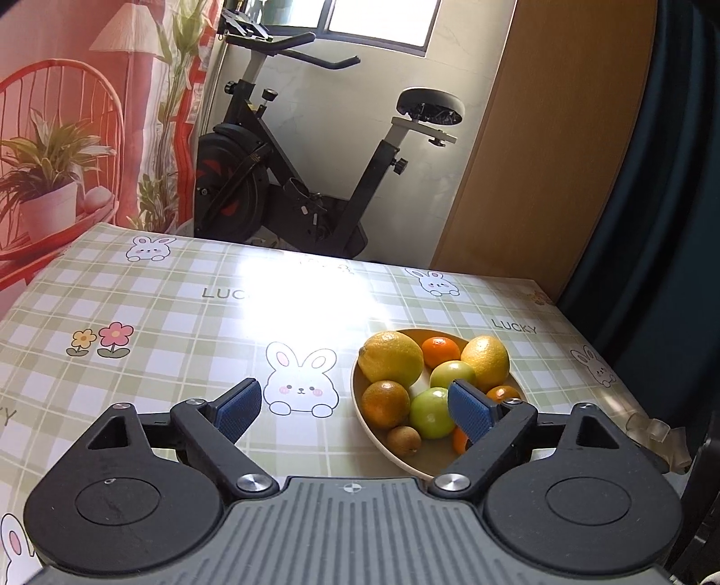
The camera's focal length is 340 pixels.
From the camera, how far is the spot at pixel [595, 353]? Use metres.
0.467 metres.
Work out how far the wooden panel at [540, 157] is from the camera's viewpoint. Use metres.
0.538 metres.
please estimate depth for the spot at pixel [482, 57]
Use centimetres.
90.6 centimetres.
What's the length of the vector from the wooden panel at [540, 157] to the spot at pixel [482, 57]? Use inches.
28.0 inches.
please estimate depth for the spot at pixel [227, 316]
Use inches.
14.0 inches.
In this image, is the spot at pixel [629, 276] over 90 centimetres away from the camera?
No.
